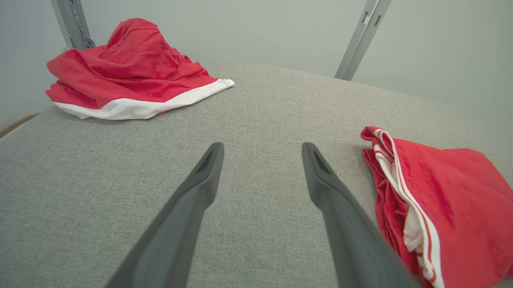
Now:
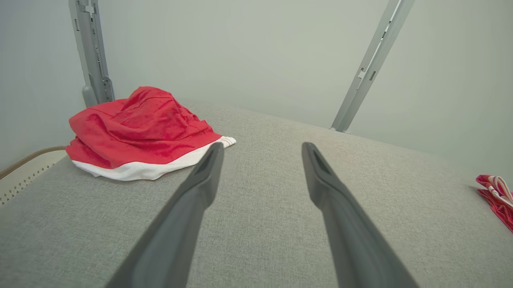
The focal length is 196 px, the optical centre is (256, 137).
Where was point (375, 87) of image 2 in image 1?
[379, 35]
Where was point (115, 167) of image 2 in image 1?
[102, 105]
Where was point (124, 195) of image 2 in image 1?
[116, 135]
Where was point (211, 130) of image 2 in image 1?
[205, 73]
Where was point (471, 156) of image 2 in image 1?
[474, 108]
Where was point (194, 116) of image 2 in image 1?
[185, 57]
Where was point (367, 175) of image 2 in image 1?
[376, 114]
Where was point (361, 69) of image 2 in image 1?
[365, 14]
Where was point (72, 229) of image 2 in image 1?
[60, 168]
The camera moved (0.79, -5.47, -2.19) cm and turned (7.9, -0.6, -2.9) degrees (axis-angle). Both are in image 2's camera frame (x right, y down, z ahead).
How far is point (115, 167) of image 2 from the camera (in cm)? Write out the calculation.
Match in image 1: (102, 105)
Lens distortion: small
Without the rotation = (102, 105) rotated by (-7.9, 0.6, 2.9) degrees = (109, 125)
Parallax in y = 125 - 167 = -42 px
Pixels from centre = 125 - 137 = -12 px
Depth = (focal length × move down - pixels from centre × move ahead) / parallax = (196 × (-5.47) - (-12) × (-2.19)) / (-42) = (-1072.12 - 26.28) / (-42) = -1098.4 / (-42) = 26.2 cm
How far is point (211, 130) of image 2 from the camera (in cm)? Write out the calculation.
Match in image 1: (205, 73)
Lens distortion: small
Without the rotation = (205, 73) rotated by (-7.9, 0.6, 2.9) degrees = (211, 100)
Parallax in y = 100 - 130 = -30 px
Pixels from centre = 100 - 137 = -37 px
Depth = (focal length × move down - pixels from centre × move ahead) / parallax = (196 × (-5.47) - (-37) × (-2.19)) / (-30) = (-1072.12 - 81.03) / (-30) = -1153.15 / (-30) = 38.4 cm
